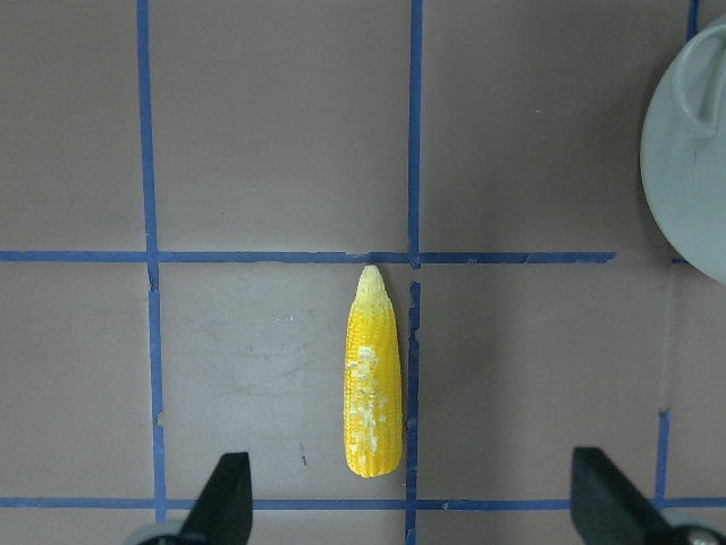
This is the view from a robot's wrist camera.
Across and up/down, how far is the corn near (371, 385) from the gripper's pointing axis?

Left by 0.010 m; down by 0.069 m.

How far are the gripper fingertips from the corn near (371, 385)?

Roughly 0.291 m.

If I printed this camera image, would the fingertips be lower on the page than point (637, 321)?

Yes.

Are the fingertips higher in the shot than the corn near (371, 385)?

No.

